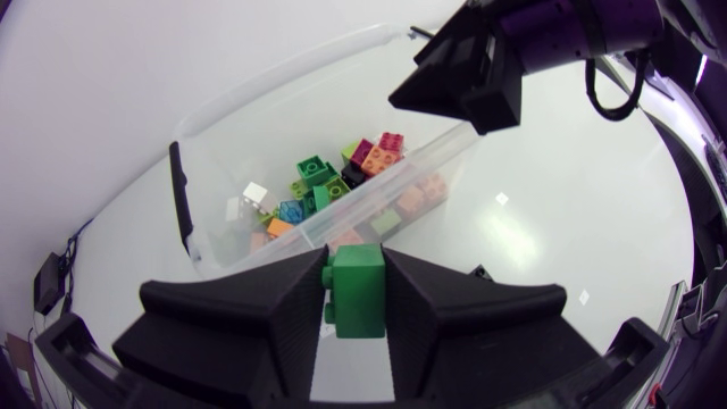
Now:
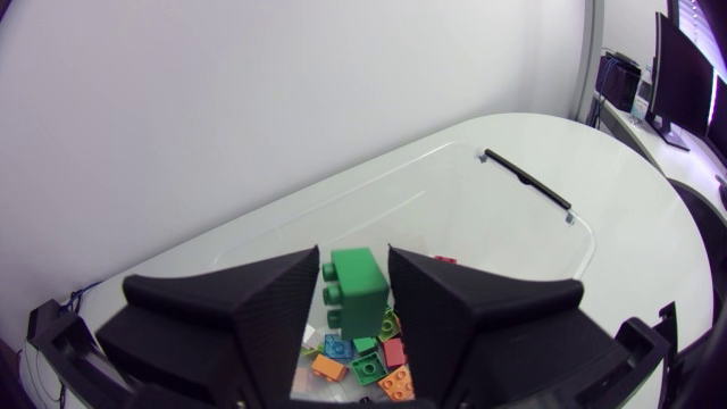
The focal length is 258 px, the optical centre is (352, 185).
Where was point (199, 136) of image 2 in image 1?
[172, 55]
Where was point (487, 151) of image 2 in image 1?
[414, 28]
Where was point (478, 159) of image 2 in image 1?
[408, 37]
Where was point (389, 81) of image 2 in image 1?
out of view
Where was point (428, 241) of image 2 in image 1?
[373, 115]
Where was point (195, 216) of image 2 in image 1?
[173, 130]
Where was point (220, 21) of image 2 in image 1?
out of view
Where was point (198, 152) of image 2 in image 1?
[172, 69]
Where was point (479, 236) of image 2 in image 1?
hidden
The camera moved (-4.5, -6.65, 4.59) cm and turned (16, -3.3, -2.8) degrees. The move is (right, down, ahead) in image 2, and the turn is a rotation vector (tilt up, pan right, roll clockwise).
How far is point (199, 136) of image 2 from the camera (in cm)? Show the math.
Match in image 1: (172, 55)
Lens distortion: too large to triangulate
Depth by eye ~ 37.0 cm
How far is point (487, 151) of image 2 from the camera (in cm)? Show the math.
Match in image 1: (414, 28)
Lens distortion: too large to triangulate
Depth by eye ~ 23.0 cm
